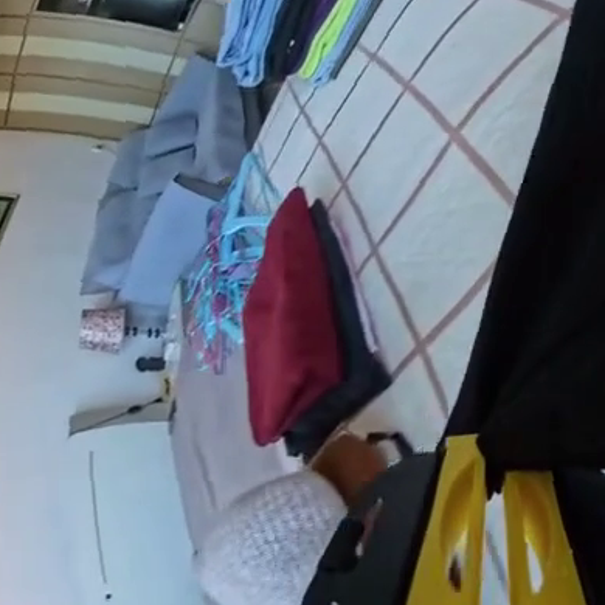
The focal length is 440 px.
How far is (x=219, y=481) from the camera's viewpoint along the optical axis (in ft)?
4.84

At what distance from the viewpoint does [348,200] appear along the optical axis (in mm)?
858

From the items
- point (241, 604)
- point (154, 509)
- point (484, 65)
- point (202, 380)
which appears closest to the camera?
point (241, 604)

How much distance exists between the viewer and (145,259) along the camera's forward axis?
2.73 meters

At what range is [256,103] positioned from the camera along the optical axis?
11.462 ft

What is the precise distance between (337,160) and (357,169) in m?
0.10

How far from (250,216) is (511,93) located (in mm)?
867

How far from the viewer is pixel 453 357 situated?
52.5 cm

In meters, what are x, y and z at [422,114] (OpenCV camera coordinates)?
(0.167, -0.313, 0.685)

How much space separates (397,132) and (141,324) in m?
2.59

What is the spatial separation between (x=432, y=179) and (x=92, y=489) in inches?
92.38

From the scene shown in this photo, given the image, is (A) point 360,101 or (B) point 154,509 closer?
(A) point 360,101

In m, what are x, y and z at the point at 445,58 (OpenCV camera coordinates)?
(0.191, -0.414, 0.665)

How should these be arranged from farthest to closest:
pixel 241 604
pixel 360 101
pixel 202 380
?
1. pixel 202 380
2. pixel 360 101
3. pixel 241 604

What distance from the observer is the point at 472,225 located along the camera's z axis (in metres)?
0.53

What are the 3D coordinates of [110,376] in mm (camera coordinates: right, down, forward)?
(-1256, 383, 2799)

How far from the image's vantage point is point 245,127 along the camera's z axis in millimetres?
3179

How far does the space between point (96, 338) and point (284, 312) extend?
96.17 inches

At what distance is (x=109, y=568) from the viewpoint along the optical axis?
1.92 metres

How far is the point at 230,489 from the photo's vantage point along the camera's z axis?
1352 millimetres

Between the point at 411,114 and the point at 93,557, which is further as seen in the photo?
the point at 93,557

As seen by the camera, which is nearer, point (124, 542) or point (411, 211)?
point (411, 211)

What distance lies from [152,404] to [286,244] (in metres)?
2.24
